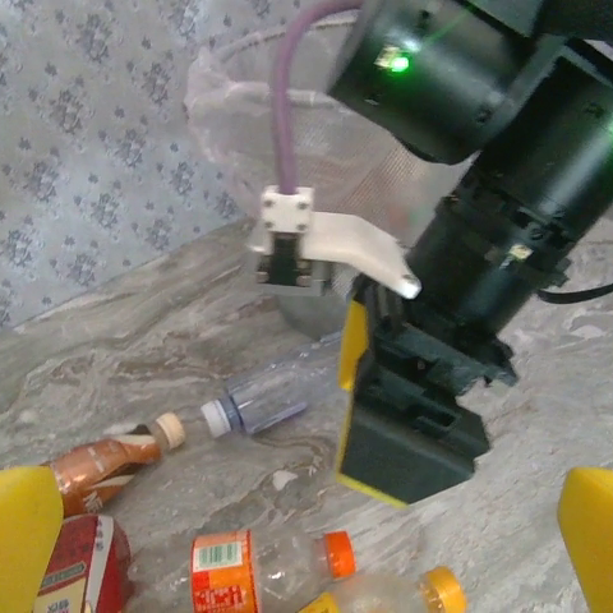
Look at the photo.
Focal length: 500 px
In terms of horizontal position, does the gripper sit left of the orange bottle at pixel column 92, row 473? no
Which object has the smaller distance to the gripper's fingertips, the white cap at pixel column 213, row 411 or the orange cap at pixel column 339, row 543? orange cap
